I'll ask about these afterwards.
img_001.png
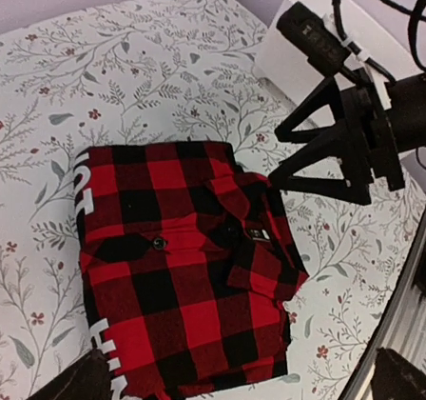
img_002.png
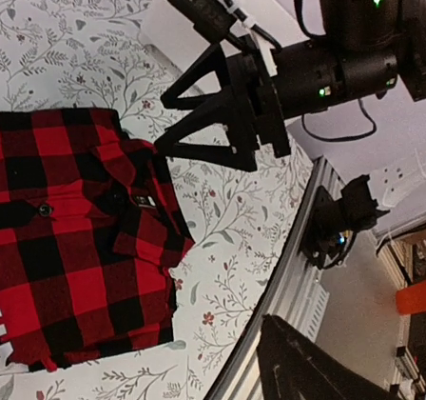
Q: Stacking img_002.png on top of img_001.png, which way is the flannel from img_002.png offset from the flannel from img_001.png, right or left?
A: left
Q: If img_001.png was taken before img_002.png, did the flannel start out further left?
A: no
